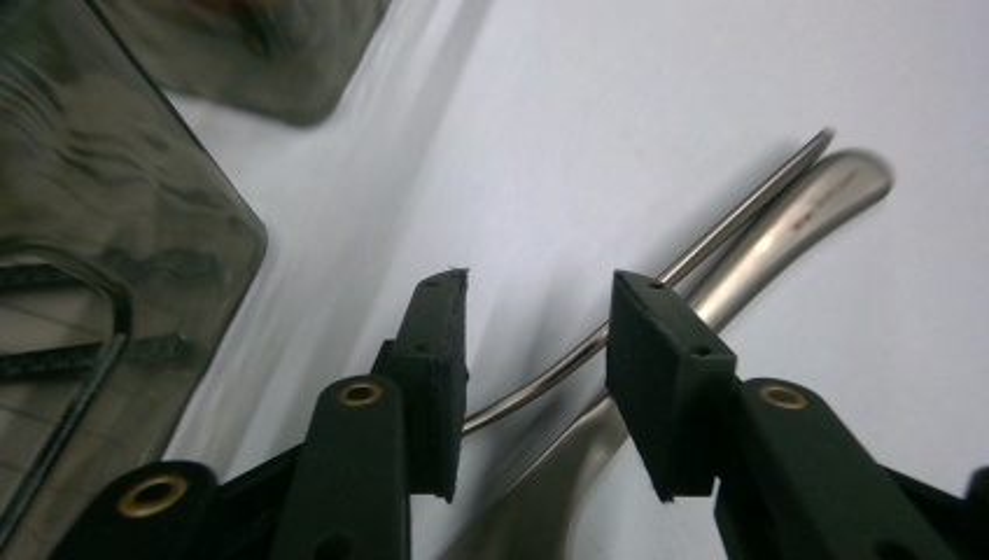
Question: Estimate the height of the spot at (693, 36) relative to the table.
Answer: 0.0cm

